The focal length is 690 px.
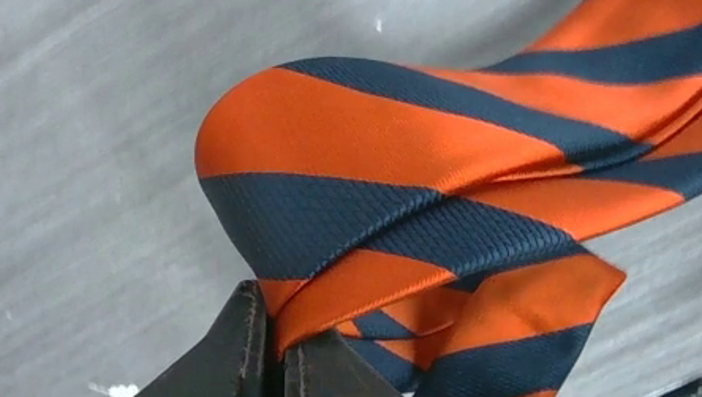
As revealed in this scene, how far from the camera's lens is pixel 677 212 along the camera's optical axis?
0.253 meters

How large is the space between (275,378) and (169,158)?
157mm

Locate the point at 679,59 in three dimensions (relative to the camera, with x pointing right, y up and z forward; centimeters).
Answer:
(9.1, 3.9, 20.0)

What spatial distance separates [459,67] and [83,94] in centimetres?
12.8

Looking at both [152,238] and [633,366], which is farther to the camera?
[633,366]

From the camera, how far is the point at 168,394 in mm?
82

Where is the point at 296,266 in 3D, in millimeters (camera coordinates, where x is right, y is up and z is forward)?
(-10, -12, 124)

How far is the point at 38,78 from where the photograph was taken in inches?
8.83

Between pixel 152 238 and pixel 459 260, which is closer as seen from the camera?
pixel 459 260

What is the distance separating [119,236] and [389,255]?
14.5cm

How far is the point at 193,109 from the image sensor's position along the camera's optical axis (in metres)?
0.231

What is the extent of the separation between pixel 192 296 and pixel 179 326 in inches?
0.52

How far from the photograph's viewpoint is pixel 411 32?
0.755 ft

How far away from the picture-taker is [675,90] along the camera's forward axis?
19.4 centimetres

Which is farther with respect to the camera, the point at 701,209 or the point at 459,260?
the point at 701,209

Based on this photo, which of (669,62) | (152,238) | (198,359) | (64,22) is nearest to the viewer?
(198,359)

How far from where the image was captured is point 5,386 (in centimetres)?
25.2

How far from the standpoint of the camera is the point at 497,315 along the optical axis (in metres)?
0.224

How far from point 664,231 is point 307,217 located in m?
0.175

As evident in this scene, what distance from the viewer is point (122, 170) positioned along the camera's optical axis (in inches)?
9.23

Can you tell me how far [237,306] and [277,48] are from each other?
0.127 meters

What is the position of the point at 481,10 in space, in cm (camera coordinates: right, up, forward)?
(4.2, 6.1, 23.0)

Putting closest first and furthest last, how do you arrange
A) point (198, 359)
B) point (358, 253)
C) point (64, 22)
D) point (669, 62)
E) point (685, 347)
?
point (198, 359) → point (358, 253) → point (669, 62) → point (64, 22) → point (685, 347)
